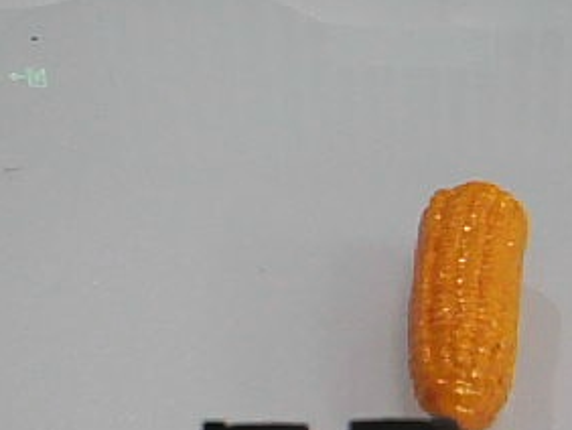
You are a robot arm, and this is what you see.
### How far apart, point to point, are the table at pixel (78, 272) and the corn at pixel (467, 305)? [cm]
It comes to 19.3 cm.

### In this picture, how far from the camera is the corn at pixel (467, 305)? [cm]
I'd say 36.2 cm.

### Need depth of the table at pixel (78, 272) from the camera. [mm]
Depth: 466 mm.

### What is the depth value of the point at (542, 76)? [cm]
63.6 cm.

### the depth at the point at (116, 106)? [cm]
I'd estimate 63.5 cm.

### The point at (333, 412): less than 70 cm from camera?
yep

